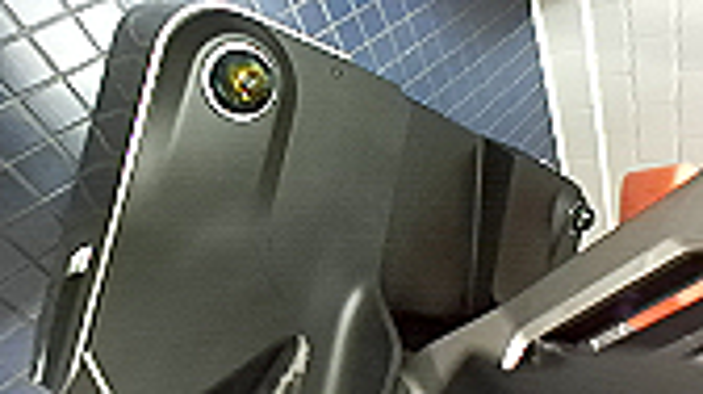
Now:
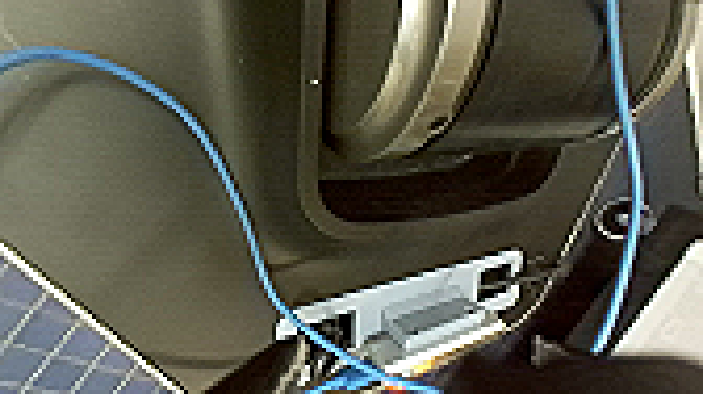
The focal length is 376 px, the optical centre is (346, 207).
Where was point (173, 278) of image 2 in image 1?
out of view
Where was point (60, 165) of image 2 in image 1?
out of view
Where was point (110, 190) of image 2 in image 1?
out of view
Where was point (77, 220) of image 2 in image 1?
out of view
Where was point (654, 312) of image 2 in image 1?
out of view
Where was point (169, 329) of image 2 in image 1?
out of view
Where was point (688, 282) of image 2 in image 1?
out of view
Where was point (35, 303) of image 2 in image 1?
out of view
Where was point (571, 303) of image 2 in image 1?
out of view
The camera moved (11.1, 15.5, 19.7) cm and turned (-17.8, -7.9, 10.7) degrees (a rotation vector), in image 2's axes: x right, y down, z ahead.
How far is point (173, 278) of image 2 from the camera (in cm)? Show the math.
Match in image 1: out of view, so can't triangulate
Depth ≈ 18.8 cm
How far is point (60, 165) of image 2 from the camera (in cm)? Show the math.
Match in image 1: out of view, so can't triangulate
Depth ≈ 15.3 cm
